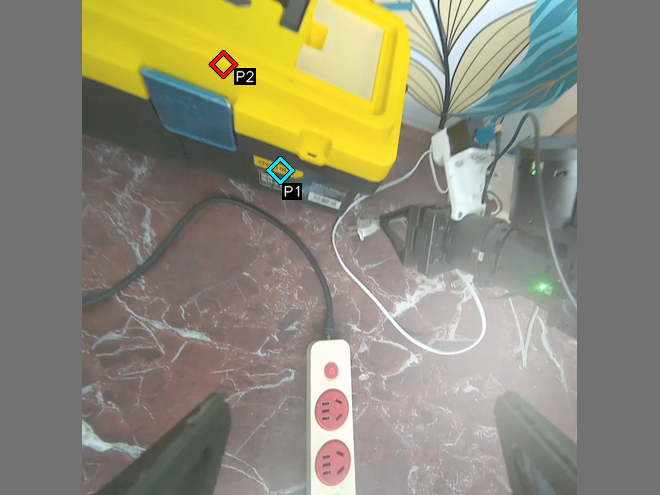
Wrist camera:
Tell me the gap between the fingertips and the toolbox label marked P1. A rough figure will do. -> 0.27 m
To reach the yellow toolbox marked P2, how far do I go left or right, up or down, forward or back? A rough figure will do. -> 0.10 m left; 0.11 m up; 0.18 m forward
